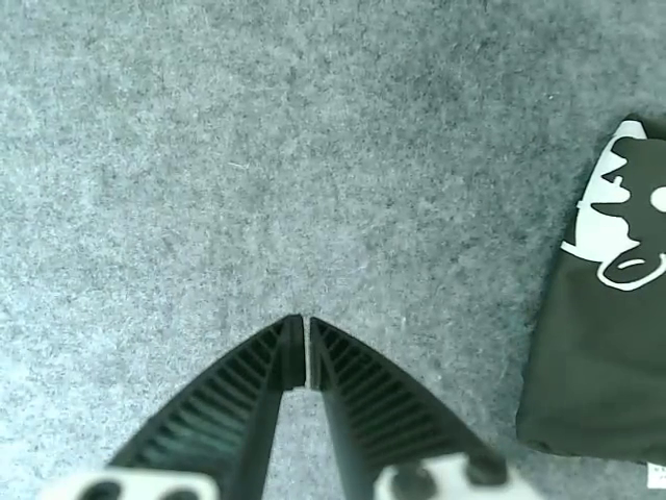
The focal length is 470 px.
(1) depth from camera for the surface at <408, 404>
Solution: 9.6 centimeters
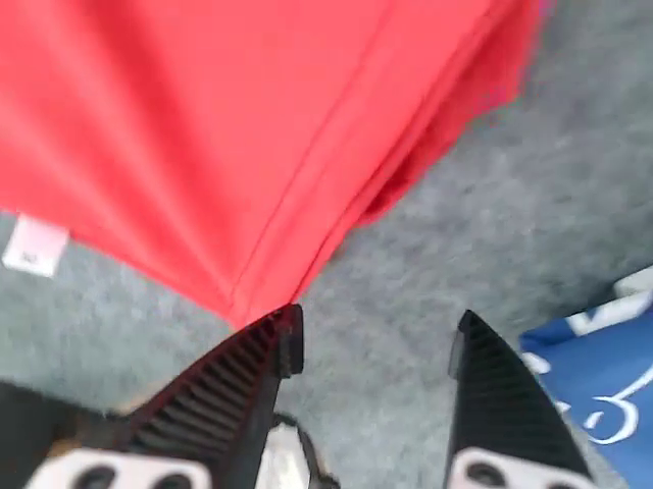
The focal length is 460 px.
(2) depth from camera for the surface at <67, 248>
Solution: 20.0 centimeters
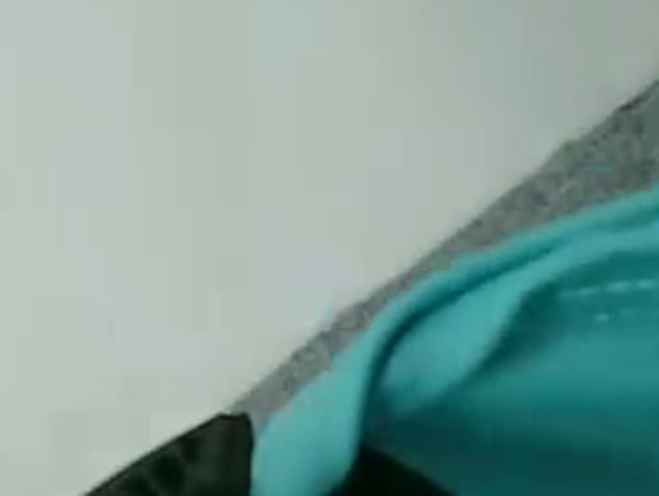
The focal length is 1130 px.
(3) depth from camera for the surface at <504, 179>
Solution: 43.5 centimeters
